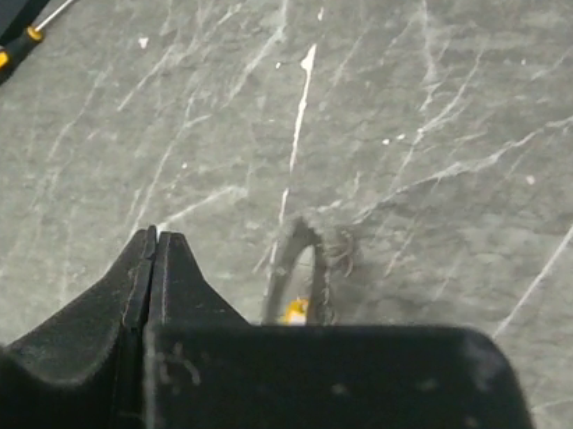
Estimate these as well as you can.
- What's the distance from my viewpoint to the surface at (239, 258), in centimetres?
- ~48.0 cm
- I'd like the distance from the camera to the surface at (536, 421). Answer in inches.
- ~15.0 in
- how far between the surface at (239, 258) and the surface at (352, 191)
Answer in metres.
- ~0.104 m
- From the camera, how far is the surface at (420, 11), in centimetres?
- ~43.6 cm
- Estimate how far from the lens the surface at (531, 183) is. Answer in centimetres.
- ~39.4 cm
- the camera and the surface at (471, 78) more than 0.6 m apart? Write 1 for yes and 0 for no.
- 0
